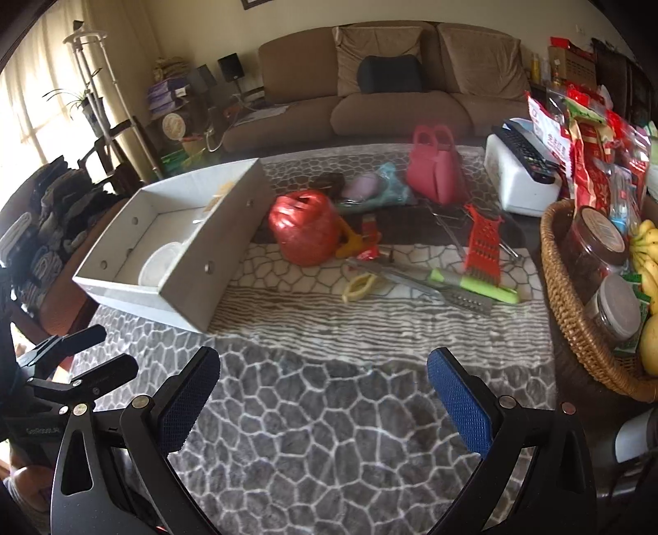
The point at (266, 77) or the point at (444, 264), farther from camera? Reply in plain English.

My answer is the point at (266, 77).

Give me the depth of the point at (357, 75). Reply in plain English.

110.3cm.

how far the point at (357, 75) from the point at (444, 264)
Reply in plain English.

Straight line: 135.6cm.

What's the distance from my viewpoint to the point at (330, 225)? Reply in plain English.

The camera is 32.7cm from the point at (330, 225).

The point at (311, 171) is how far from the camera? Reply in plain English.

56.7cm, roughly.

